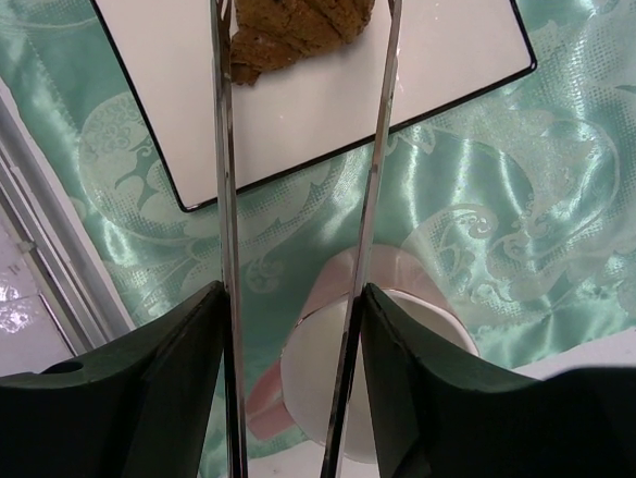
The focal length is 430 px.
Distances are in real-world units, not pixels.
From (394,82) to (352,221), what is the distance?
0.085m

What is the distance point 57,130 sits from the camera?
0.270 meters

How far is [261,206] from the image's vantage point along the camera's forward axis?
27.0 centimetres

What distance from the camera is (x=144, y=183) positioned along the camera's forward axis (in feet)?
0.900

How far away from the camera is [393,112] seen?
243 mm

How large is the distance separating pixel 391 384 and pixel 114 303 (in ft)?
0.872

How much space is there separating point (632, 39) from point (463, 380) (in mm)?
259

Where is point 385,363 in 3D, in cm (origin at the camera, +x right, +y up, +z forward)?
(1.6, -2.9, 10.0)

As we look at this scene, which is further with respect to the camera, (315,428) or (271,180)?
(271,180)

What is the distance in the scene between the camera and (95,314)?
0.996ft

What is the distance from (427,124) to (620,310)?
0.173 metres

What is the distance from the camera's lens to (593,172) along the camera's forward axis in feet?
0.829

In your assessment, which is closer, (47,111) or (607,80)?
(607,80)

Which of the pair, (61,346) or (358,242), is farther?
(61,346)

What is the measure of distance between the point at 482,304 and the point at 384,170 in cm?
10.8

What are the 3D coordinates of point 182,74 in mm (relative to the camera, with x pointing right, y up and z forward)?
(-80, 96, 248)

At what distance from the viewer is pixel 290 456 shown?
318 mm

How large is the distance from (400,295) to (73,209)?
23.6cm

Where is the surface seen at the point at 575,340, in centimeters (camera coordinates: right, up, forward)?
(16.9, -6.6, 27.8)

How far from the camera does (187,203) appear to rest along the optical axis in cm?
25.3

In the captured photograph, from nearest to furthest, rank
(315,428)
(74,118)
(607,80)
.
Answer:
(315,428) < (607,80) < (74,118)

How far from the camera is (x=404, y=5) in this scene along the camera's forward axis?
0.232 m

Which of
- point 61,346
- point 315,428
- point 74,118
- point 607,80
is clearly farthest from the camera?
point 61,346
